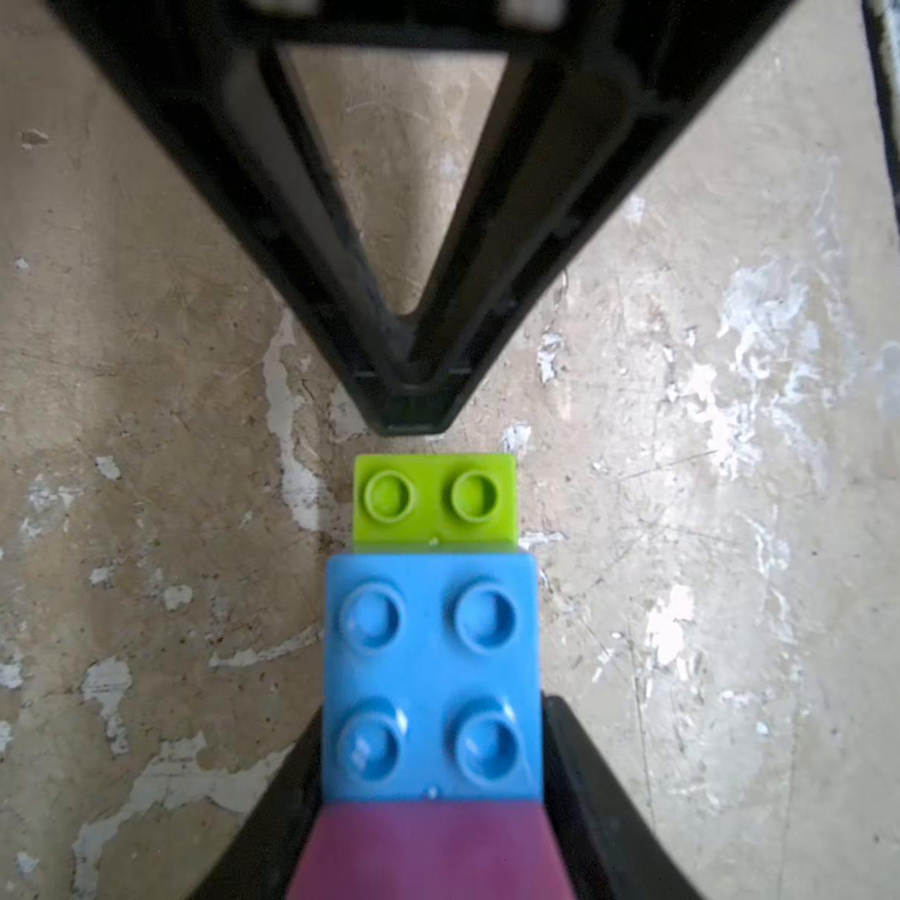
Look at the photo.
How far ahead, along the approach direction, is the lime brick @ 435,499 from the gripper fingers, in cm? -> 1.7 cm
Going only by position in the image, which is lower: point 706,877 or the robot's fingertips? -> point 706,877
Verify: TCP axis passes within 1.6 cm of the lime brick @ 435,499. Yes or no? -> no
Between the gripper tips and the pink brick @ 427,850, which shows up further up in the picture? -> the gripper tips
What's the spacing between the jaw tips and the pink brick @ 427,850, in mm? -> 33 mm
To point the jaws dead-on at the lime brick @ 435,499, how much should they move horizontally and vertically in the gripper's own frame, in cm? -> 0.2 cm left and 3.7 cm up
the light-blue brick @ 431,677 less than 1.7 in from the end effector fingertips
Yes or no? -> yes
